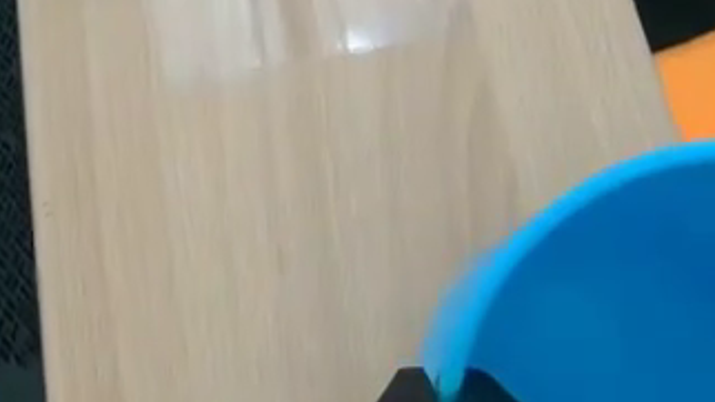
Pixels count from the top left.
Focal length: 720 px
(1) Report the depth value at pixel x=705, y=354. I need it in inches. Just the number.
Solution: 5.6
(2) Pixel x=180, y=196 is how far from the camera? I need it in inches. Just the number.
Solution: 9.0
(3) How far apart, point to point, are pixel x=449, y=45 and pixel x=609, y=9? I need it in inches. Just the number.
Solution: 2.0
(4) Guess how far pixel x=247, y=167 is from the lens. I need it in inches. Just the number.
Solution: 9.0
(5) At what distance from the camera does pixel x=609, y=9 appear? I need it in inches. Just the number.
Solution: 8.9
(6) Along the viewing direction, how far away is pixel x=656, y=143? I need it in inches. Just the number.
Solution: 8.2
